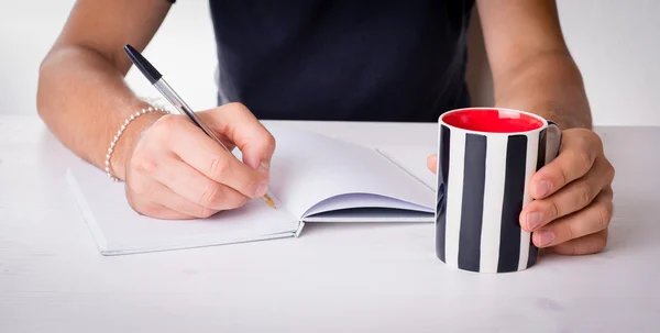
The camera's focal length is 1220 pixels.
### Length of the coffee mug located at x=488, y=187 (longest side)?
9.9cm or so.

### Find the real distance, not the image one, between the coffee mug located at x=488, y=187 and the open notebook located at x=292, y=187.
About 16.5cm, straight-line.

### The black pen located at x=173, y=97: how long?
Roughly 14.8cm.

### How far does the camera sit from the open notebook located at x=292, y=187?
The camera is 83.6cm from the open notebook located at x=292, y=187.

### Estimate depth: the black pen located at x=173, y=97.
It's roughly 81.9cm from the lens.

